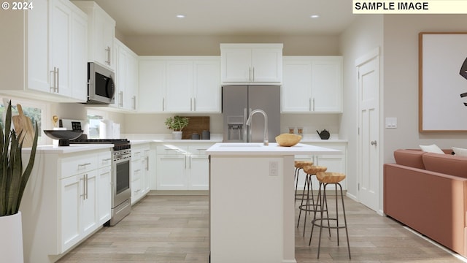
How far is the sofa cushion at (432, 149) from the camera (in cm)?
365.0
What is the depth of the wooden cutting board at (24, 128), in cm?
289.8
